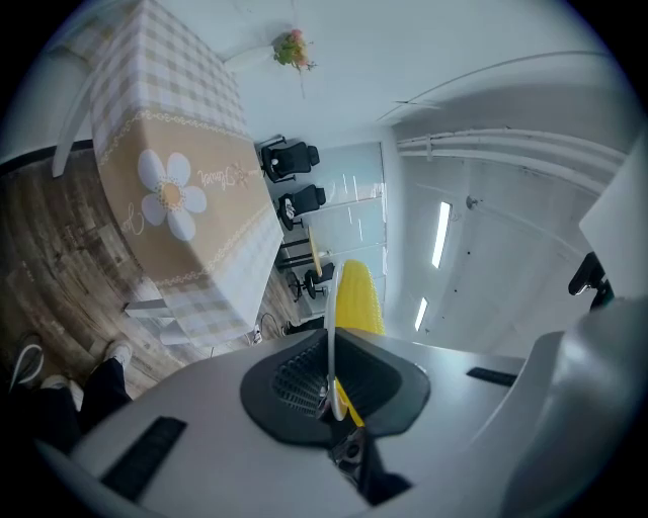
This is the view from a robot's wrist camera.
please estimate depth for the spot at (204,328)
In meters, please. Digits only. 0.332
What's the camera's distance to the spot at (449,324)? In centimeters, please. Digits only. 335.7
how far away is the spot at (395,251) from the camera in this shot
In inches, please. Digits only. 148.8
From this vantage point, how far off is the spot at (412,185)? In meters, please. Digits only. 2.942
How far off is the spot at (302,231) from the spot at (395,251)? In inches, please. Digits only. 94.9
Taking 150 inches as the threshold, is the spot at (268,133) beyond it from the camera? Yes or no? no
